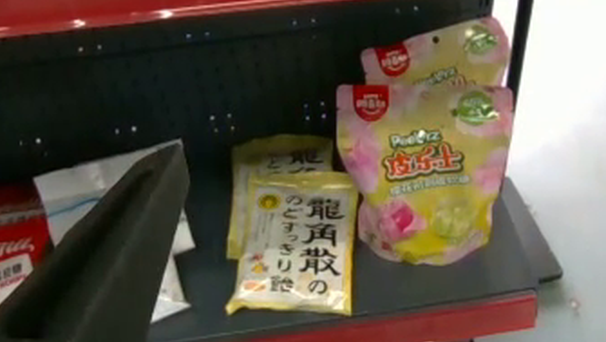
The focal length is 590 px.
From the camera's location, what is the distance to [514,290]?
628 millimetres

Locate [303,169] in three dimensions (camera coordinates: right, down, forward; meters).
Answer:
(0.002, -0.001, 0.756)

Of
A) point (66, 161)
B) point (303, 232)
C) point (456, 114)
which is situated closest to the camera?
point (456, 114)

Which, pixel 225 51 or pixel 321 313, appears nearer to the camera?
pixel 321 313

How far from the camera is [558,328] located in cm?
113.9

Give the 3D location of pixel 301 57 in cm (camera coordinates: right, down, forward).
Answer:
(0.0, -14.2, 76.1)

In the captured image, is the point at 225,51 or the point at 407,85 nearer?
the point at 407,85

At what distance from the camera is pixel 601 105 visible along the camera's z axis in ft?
5.07

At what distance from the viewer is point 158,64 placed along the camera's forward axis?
0.75 m

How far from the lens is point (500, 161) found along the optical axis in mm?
578

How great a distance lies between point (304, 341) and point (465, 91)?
12.09 inches

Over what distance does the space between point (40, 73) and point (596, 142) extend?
4.213ft

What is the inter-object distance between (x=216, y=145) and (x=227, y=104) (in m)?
0.07

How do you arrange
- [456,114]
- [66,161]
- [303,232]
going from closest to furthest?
[456,114], [303,232], [66,161]

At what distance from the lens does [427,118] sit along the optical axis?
1.879 feet

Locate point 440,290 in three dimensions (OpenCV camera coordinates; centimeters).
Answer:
(15.1, 13.2, 63.6)

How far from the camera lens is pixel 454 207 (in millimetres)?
612

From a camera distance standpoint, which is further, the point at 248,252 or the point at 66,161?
the point at 66,161

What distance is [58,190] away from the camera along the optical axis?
724mm

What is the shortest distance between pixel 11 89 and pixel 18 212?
5.85 inches

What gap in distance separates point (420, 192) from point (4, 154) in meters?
0.55

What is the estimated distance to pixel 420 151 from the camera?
58.5cm

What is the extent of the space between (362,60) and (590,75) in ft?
4.17
